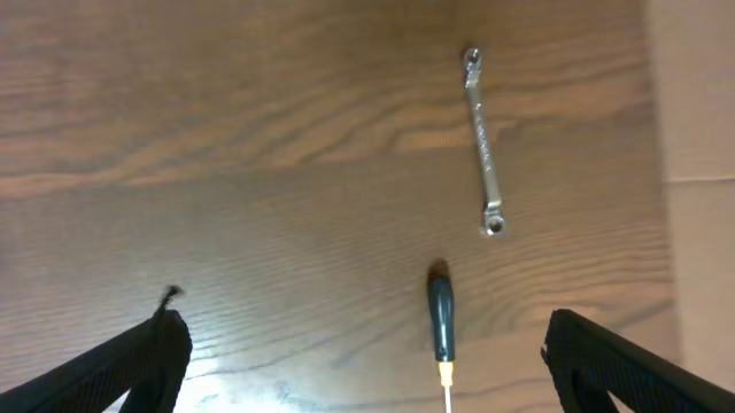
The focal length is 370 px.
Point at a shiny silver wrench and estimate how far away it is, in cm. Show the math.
Location: (494, 223)
Endpoints: (471, 48), (495, 234)
Apparent span = sqrt((495 - 471)^2 + (234 - 48)^2) = 188 px
True span ≈ 16.8 cm
Distance = focal length * true span / apparent span = 370 * 16.8 / 188 = 33.1 cm
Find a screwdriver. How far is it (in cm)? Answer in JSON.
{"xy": [440, 282], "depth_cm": 32.1}
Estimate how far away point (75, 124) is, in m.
0.287
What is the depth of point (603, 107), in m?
0.359
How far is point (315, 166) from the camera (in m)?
0.316
